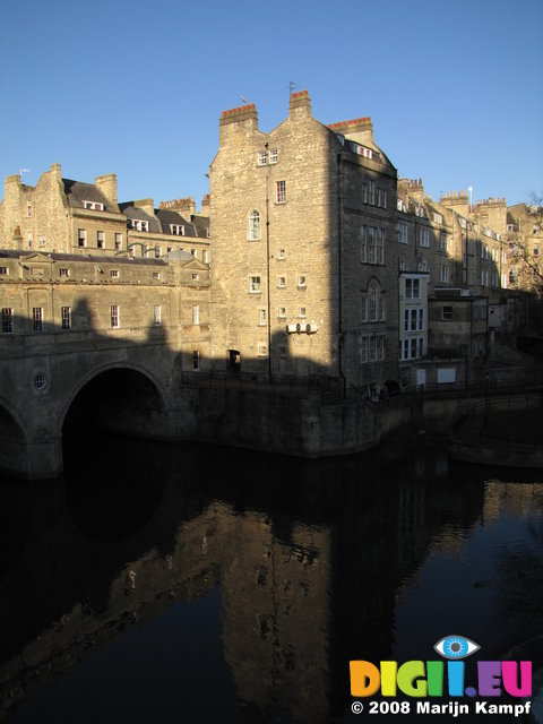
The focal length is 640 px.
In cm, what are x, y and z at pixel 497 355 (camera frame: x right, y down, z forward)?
(1978, -55, 5575)

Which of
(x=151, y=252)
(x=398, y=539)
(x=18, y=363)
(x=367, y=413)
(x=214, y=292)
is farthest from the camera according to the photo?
(x=151, y=252)

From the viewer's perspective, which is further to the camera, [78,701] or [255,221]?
[255,221]

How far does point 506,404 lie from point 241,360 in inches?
700

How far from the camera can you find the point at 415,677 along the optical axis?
1669 cm

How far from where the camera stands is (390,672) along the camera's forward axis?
1678 centimetres

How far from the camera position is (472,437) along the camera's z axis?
36.1 m

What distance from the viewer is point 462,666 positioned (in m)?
16.9

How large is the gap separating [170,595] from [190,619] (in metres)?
1.97

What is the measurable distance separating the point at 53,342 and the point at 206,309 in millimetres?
13007

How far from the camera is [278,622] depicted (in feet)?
65.2

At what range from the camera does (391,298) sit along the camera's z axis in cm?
4434

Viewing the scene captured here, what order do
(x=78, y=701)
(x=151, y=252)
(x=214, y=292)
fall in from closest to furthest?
(x=78, y=701)
(x=214, y=292)
(x=151, y=252)

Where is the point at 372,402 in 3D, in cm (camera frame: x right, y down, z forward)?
(604, 240, 3794)

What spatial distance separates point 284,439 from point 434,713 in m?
22.2

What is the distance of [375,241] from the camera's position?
41750 millimetres

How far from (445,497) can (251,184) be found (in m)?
22.9

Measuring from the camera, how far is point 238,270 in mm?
42531

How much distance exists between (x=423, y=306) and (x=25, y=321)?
94.7 ft

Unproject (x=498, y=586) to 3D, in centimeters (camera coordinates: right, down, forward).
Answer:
(761, 754, 2134)

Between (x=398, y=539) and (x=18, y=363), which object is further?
(x=18, y=363)

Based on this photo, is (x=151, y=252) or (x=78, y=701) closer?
(x=78, y=701)

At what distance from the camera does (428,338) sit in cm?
4919
